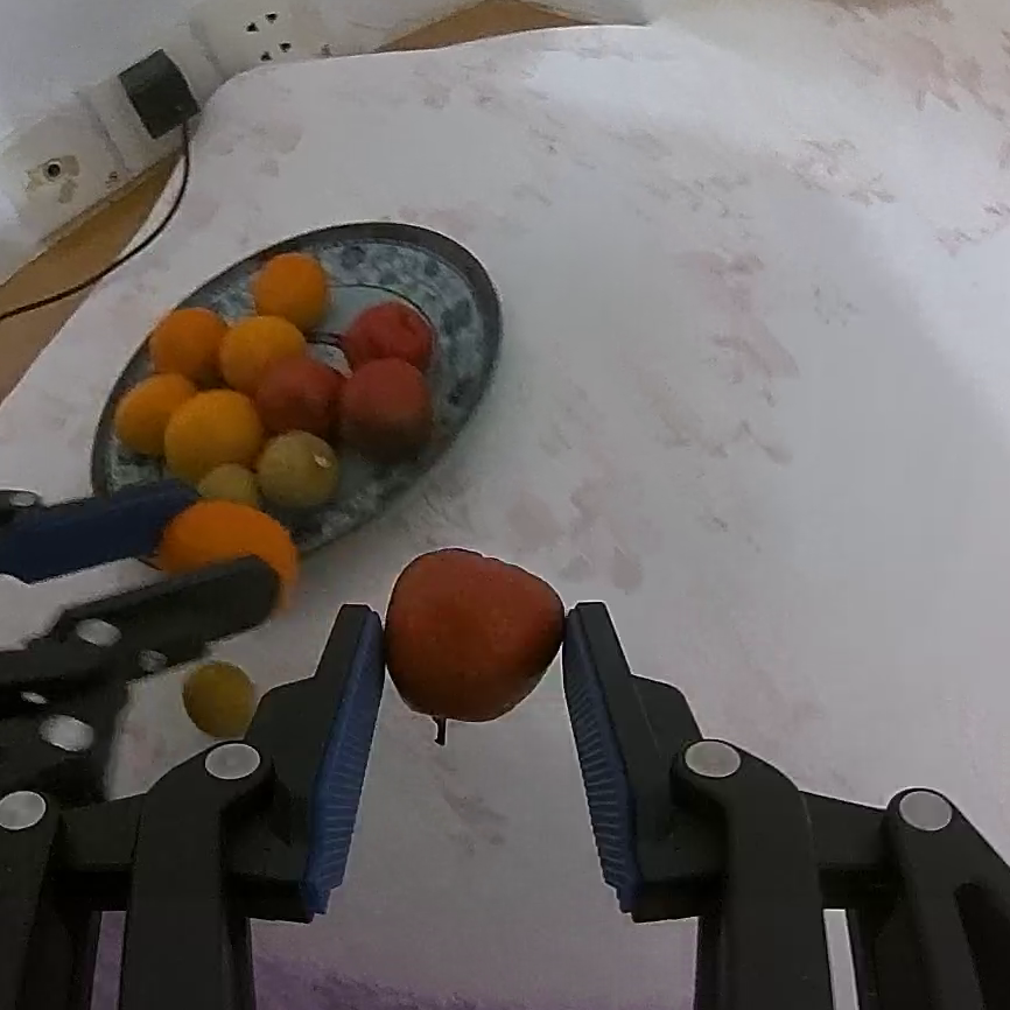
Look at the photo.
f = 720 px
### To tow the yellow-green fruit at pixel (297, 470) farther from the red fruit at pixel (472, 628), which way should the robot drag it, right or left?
left

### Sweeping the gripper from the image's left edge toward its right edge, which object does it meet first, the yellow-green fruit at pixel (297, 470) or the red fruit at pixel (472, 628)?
the yellow-green fruit

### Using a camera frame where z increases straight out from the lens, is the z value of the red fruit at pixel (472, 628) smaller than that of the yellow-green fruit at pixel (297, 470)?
yes

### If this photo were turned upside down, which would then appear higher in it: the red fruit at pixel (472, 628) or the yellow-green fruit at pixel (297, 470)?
the red fruit

